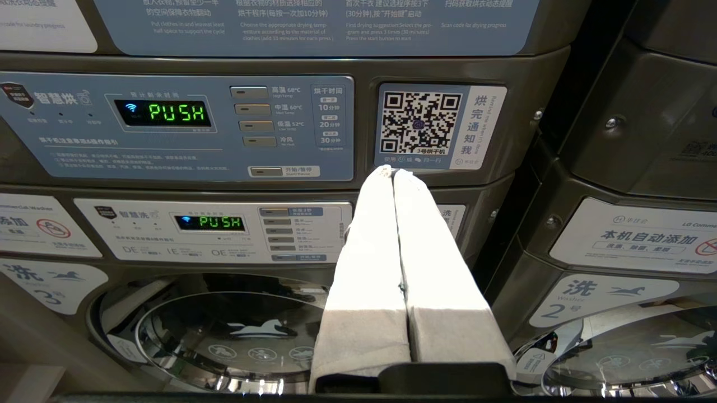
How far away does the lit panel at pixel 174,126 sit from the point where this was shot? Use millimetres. about 297 millimetres
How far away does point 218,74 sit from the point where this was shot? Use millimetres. about 266 millimetres
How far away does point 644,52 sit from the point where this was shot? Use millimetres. about 287 millimetres
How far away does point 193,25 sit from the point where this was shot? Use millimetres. about 241 millimetres
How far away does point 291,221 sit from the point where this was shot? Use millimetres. about 384 millimetres
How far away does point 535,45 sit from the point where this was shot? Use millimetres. about 265 millimetres
